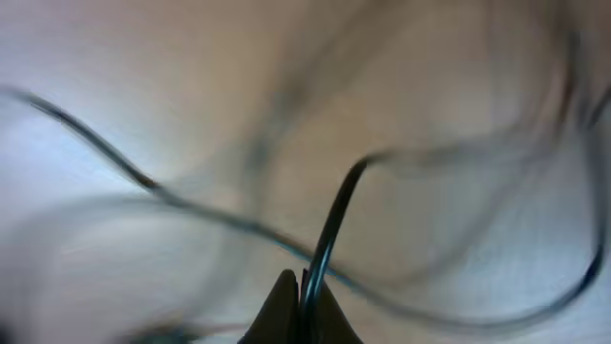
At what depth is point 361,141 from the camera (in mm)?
171

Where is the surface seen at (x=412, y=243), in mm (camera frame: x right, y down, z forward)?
(64, 41, 178)

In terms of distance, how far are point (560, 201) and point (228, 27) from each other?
209mm

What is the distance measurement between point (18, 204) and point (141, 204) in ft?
0.236

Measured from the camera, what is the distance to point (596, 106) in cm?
16.8

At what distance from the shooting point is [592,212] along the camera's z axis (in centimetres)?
17.5

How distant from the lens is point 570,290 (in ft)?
0.595

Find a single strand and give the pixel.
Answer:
(333,220)

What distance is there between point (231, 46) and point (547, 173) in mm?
189

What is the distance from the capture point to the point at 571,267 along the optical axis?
17.9 cm

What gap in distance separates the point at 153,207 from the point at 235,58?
0.314 feet

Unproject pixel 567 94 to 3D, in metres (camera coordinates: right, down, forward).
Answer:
(0.144, -0.042, 0.167)

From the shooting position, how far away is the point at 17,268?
0.182 meters

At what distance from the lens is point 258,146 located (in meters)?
0.172

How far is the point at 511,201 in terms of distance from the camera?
175 millimetres
